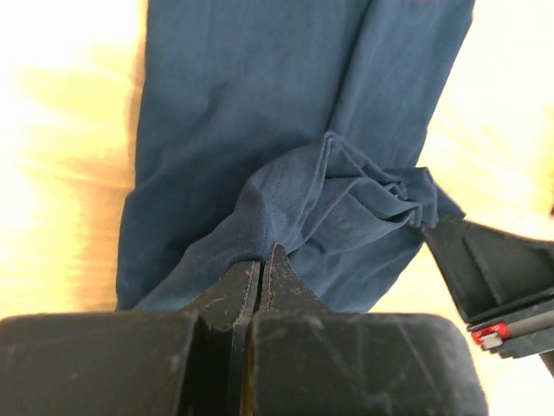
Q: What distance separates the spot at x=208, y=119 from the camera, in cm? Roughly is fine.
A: Approximately 20 centimeters.
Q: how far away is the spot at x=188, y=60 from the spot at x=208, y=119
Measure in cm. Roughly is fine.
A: 3 centimeters
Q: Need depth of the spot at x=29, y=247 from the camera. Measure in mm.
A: Looks like 179 millimeters.
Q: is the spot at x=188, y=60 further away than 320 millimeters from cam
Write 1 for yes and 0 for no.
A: 0
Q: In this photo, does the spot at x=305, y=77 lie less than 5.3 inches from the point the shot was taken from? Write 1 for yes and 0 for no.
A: 0
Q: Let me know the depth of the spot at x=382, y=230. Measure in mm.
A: Approximately 227 millimeters.
